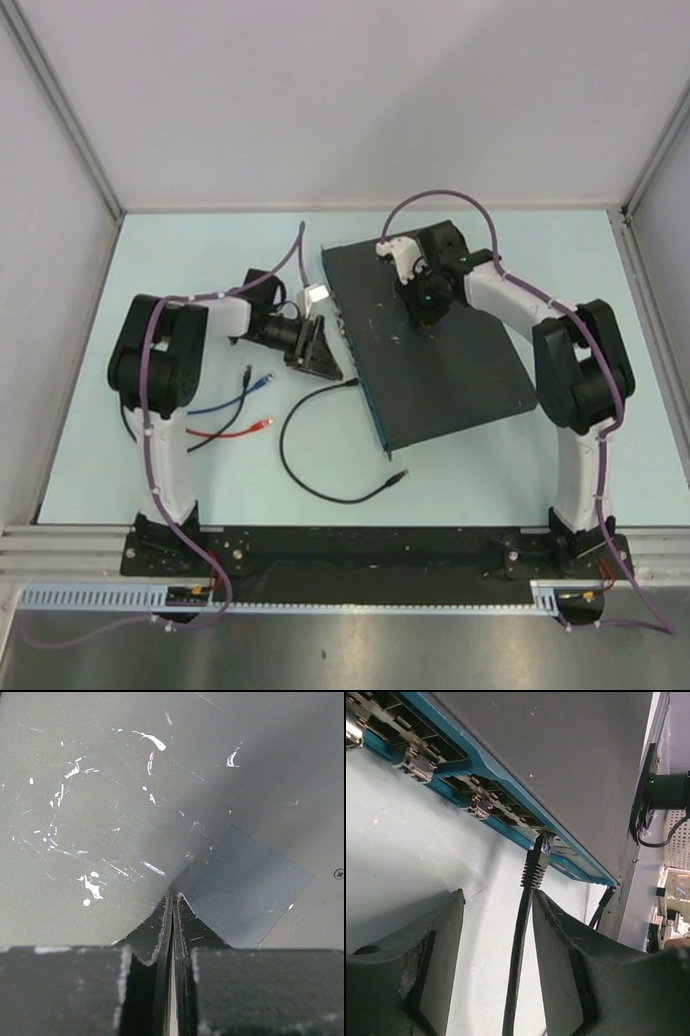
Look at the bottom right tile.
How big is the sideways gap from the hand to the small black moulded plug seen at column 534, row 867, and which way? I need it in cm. right by 2.2
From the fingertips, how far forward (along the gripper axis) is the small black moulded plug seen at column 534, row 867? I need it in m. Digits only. 0.021
